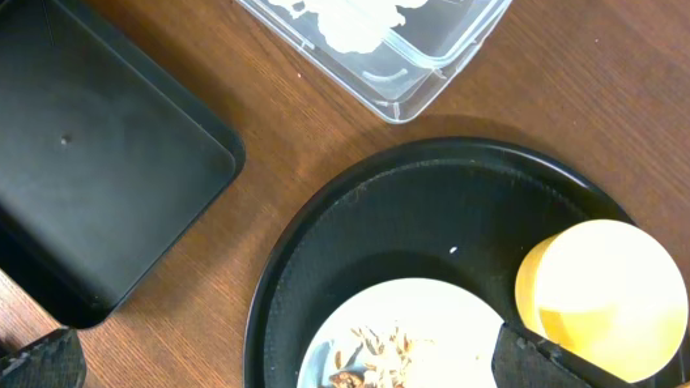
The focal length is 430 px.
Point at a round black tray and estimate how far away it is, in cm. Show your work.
Position in the image: (441, 209)
Endpoints: (246, 336), (576, 174)
Size in the image = √((576 − 246)² + (336 − 174)²) = 368 px
Real size ≈ 31.0 cm
Distance = focal length × real size / size in the image = 430 × 31.0 / 368 = 36.2 cm
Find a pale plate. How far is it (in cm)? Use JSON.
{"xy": [443, 315], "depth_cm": 34.6}
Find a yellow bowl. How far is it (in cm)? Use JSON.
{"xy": [600, 290], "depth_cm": 35.3}
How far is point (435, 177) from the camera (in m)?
0.367
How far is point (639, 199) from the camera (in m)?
0.384
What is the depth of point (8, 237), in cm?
33.7
